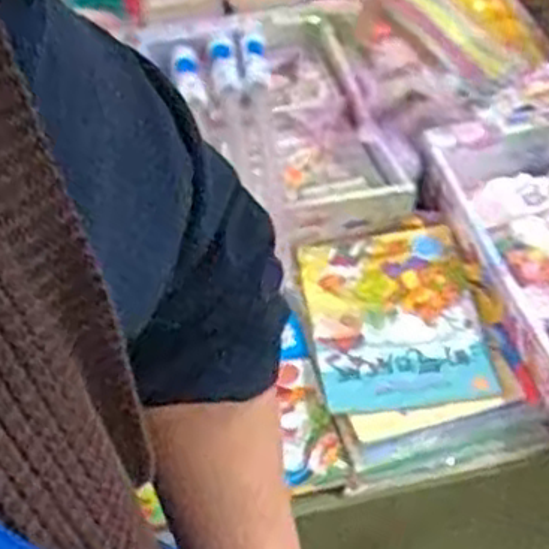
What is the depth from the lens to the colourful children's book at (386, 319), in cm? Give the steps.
Opposite edges: (311, 339), (476, 310)
Actual size across the view ≈ 17.2 cm
Size in the image = sqrt((476 - 311)^2 + (339 - 310)^2) = 168 px
Focal length ≈ 1000 px
Depth = focal length * actual size / size in the image = 1000 * 17.2 / 168 = 102.4 cm
